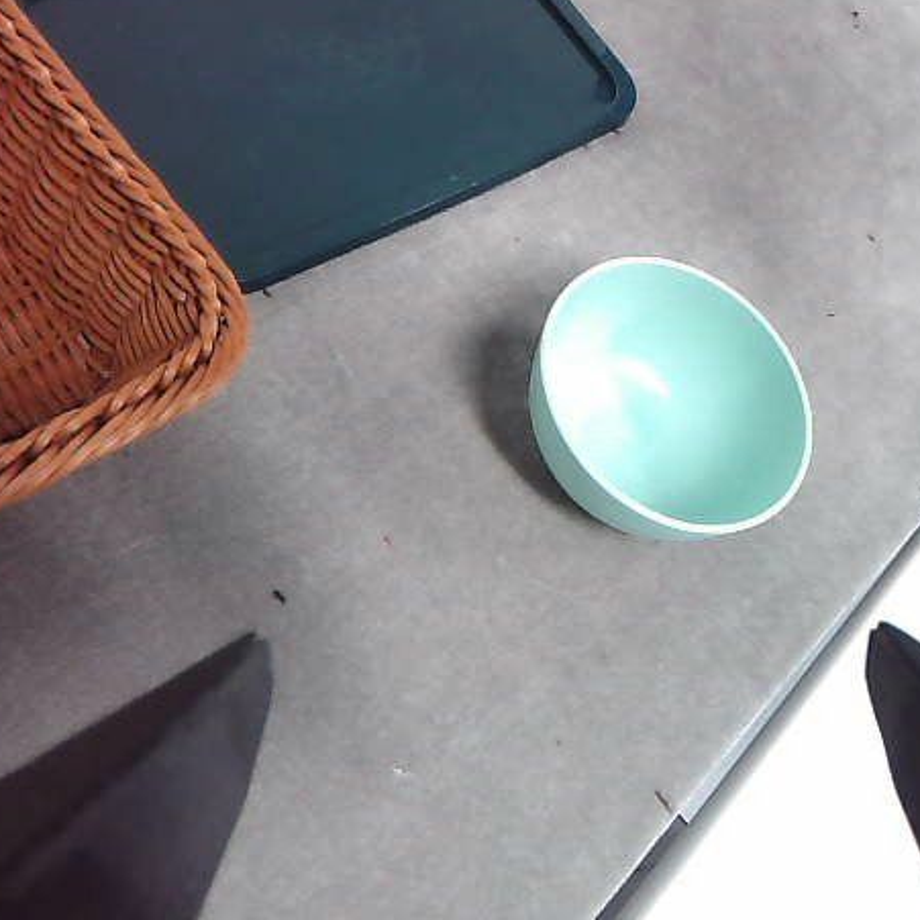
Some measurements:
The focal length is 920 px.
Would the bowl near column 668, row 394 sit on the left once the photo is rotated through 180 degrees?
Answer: yes
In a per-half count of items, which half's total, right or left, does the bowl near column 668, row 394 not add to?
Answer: left
